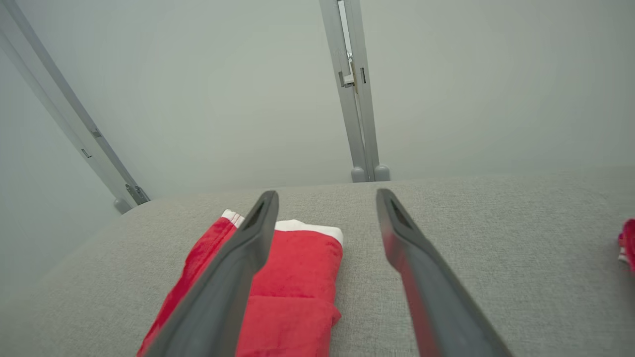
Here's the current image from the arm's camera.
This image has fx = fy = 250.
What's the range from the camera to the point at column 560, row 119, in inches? approximately 20 in
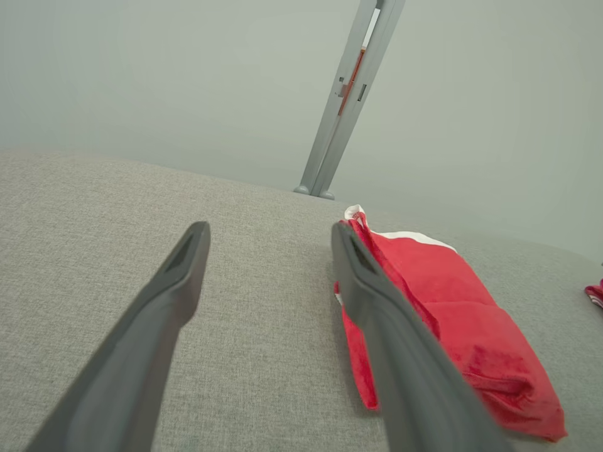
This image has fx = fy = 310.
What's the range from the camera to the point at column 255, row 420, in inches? approximately 7 in
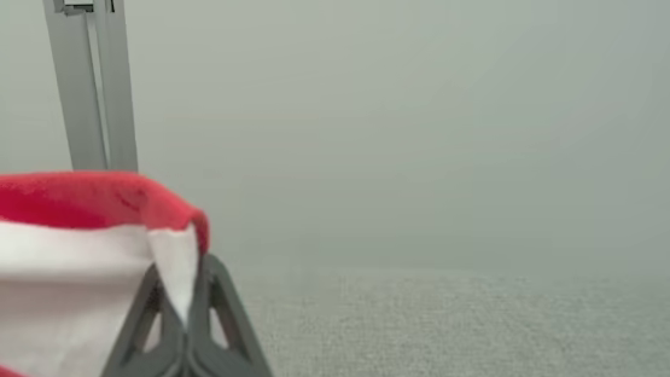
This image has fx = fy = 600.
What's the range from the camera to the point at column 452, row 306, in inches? approximately 14 in
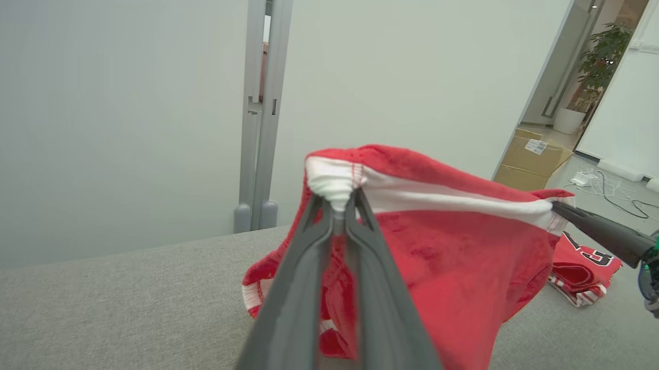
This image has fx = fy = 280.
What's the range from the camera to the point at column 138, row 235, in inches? approximately 23 in
